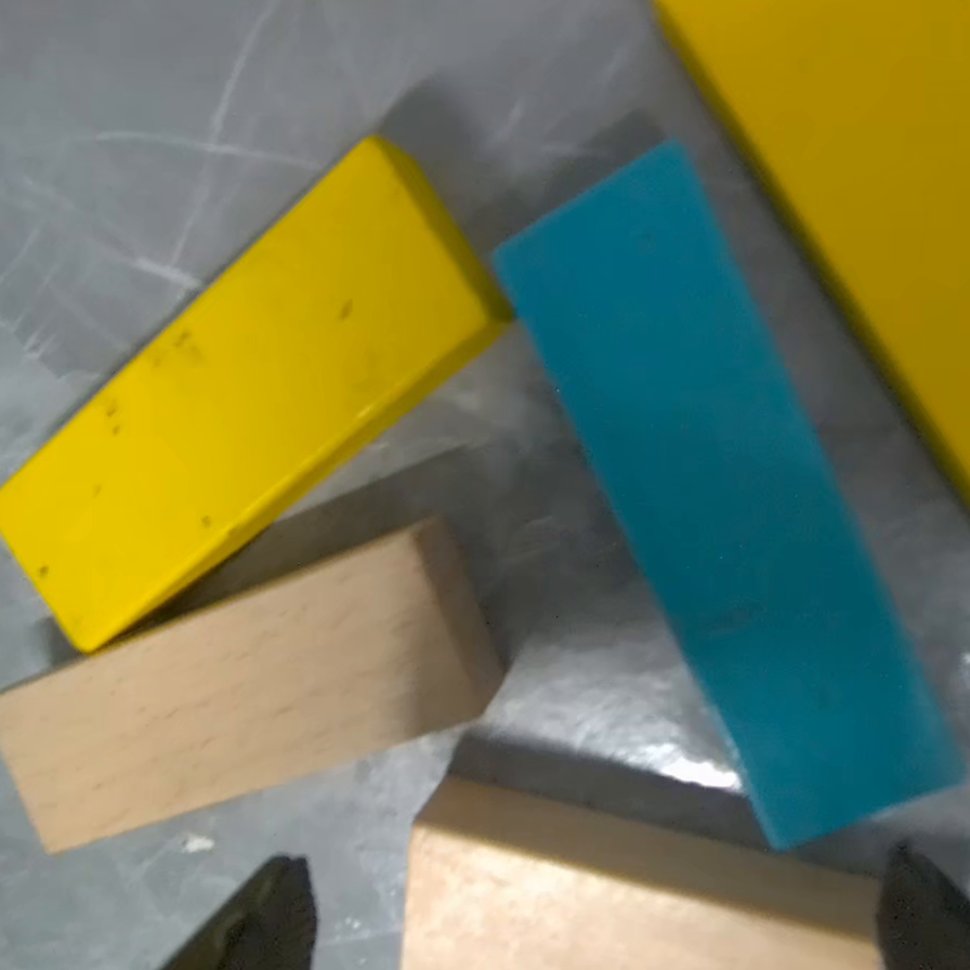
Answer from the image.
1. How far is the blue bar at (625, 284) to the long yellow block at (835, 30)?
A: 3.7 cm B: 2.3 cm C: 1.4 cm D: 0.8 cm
A
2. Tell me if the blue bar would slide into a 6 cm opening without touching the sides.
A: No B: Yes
B
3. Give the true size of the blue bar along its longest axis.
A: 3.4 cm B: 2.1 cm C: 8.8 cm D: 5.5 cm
C
